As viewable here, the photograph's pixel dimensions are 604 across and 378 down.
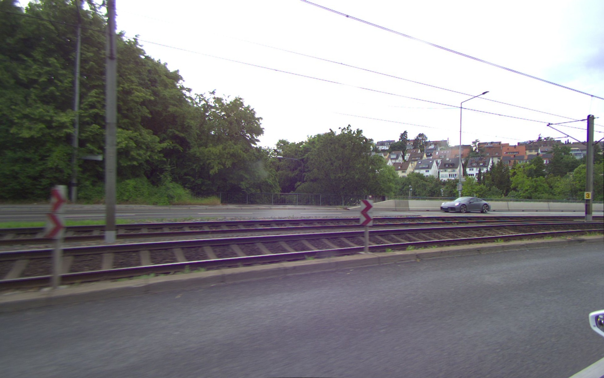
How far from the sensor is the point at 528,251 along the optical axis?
7636 millimetres

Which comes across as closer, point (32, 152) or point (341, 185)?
point (32, 152)

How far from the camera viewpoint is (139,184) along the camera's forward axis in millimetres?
21366

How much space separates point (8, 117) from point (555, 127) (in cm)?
3226

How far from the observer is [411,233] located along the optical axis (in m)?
10.3

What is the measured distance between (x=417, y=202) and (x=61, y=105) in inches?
1096

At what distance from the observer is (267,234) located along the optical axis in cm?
821

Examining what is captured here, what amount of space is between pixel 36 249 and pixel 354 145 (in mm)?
27012

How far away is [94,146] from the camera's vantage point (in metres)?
19.5

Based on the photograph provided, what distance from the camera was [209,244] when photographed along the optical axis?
7.34 metres

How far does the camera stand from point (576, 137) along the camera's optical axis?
18045 mm

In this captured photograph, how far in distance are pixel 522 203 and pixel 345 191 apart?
62.6 ft

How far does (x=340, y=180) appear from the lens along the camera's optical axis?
27958mm

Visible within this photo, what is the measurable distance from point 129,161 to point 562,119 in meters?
27.4

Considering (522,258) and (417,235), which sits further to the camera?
(417,235)

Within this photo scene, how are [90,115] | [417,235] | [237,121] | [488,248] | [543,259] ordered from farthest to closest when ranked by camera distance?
[237,121] → [90,115] → [417,235] → [488,248] → [543,259]

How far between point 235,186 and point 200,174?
5.21 metres

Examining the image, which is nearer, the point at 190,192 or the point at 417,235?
the point at 417,235

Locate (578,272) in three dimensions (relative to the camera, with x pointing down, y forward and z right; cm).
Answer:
(142, 562, 498)

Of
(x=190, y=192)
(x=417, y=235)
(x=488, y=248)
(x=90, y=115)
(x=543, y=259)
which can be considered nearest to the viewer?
(x=543, y=259)

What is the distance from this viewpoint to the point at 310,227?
33.9ft

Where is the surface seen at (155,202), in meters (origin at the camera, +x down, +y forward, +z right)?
(0.72, 20.78, -9.99)

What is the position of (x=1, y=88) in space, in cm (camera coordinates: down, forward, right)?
(-547, 1724, -1686)
